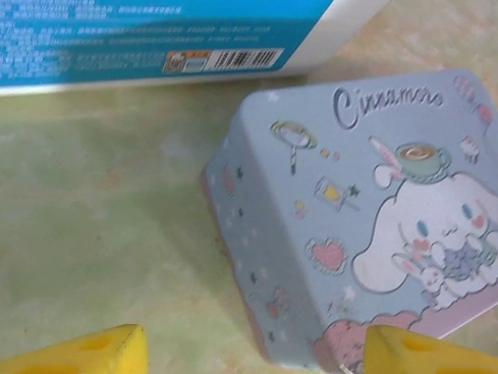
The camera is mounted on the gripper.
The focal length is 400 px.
Prompt: How far must the end effector travel sideways and vertically to aim directly at the barcode at (237,59)? (in inches)
Response: left 0.5, then up 1.0

Prompt: By how much should the gripper move forward to bring its tips level with the barcode at (237,59)? (in inches)
Response: 7.0

